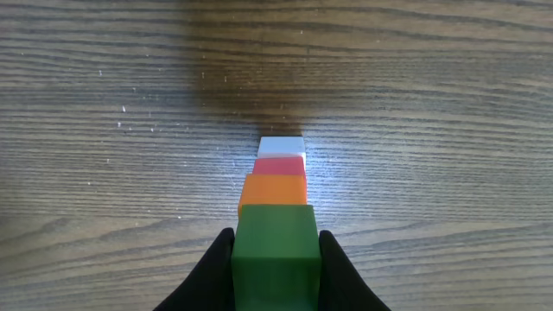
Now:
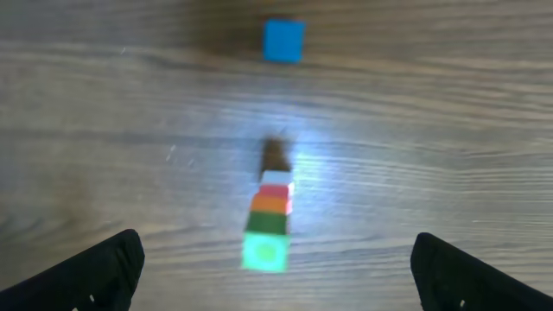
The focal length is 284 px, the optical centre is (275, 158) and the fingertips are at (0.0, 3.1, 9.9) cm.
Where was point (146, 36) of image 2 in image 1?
out of view
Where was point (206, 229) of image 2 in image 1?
[184, 223]
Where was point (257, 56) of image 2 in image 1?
out of view
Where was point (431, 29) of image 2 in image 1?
out of view
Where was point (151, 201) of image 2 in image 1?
[106, 187]
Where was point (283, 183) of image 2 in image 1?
[293, 152]
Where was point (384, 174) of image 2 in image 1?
[439, 133]
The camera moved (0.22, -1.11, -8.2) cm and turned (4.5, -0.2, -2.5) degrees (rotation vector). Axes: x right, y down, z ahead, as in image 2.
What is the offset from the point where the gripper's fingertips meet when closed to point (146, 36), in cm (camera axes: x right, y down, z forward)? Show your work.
Same point in image 1: out of view, so can't triangulate
Estimated depth ≈ 22.9 cm
Right of the camera = (x - centre x) · depth / focal length = (146 - 275) · 22.9 / 284 = -10.4 cm
Down from the camera = (y - centre y) · depth / focal length = (36 - 158) · 22.9 / 284 = -9.8 cm
From the fingertips = (right, down, depth) - fingertips = (-10.4, -9.8, 22.9) - (0.0, 3.1, 9.9) = (-10.4, -12.9, 13.0) cm
Between the fingers? no
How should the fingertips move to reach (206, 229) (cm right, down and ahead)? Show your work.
Same point in image 1: (184, 223)
Lens distortion: small
Without the rotation = (184, 223) rotated by (-4.5, 0.2, 2.5) degrees = (180, 243)
Parallax in x = 180 - 206 = -26 px
Pixels from centre = 180 - 275 = -95 px
Depth = (focal length · move right - pixels from centre · move ahead) / parallax = (284 · 0.22 - (-95) · (-8.2)) / (-26) = (62.48 - 779) / (-26) = -716.52 / (-26) = 27.6 cm
Right of the camera = (x - centre x) · depth / focal length = (206 - 275) · 27.6 / 284 = -6.7 cm
Down from the camera = (y - centre y) · depth / focal length = (229 - 158) · 27.6 / 284 = 6.9 cm
From the fingertips = (right, down, depth) - fingertips = (-6.7, 6.9, 27.6) - (0.0, 3.1, 9.9) = (-6.7, 3.8, 17.7) cm
Between the fingers? no
